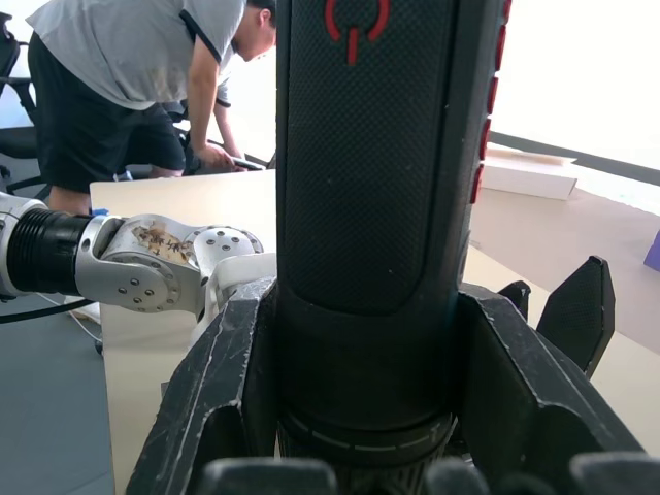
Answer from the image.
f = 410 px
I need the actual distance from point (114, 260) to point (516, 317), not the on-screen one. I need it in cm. ~25.5 cm.
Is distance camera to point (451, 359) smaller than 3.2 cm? No.
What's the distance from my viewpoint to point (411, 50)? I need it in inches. ~2.2 in.
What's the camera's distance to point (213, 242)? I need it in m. ~0.267 m.
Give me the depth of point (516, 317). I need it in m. ~0.071 m.
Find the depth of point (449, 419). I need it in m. ~0.081 m.
